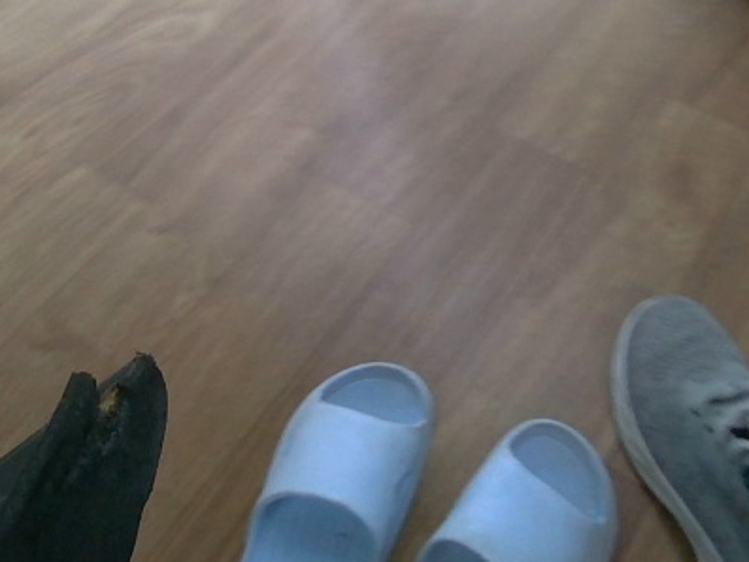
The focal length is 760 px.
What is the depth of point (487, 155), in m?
0.67
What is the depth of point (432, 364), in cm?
55.6
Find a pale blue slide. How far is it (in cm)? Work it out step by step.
Pixel: (332, 504)
Opposite edges: (261, 496), (391, 546)
Span in the image = √((391 − 261)² + (546 − 496)²) = 139 px
True span ≈ 8.5 cm
Depth = focal length × true span ÷ span in the image = 760 × 8.5 ÷ 139 = 46.5 cm
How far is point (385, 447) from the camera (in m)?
0.47
